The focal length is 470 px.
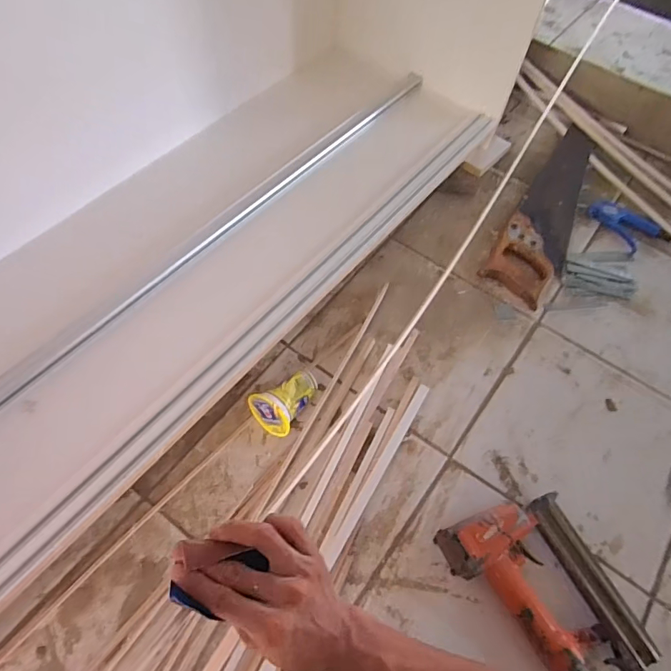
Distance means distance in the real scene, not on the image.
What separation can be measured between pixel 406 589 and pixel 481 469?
0.20 m

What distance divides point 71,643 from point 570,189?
1.11 m

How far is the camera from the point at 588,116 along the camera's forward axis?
1.08m

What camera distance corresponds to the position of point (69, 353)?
622 millimetres

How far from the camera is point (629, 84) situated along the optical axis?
1035 mm

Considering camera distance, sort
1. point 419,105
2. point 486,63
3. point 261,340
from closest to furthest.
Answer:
point 261,340, point 486,63, point 419,105

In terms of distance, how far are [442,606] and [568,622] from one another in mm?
153

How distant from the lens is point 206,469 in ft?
2.08

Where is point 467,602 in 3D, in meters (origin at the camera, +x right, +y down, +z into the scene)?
(0.166, 0.336, 0.563)

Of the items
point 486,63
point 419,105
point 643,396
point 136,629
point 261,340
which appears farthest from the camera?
point 419,105

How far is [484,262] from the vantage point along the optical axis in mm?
857

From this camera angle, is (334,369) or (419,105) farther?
(419,105)

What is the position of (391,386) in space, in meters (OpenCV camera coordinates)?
(0.085, 0.081, 0.709)

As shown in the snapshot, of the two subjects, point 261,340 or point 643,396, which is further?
point 643,396

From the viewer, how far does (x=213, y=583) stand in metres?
0.34

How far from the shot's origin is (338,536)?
0.58 metres

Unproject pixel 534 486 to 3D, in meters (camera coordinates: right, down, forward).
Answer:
(0.281, 0.217, 0.651)

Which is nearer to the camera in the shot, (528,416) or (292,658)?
(292,658)

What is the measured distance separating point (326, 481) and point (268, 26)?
796 millimetres

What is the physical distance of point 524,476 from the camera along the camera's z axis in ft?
2.17

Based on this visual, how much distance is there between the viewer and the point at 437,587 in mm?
571

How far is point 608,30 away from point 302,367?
3.544 ft
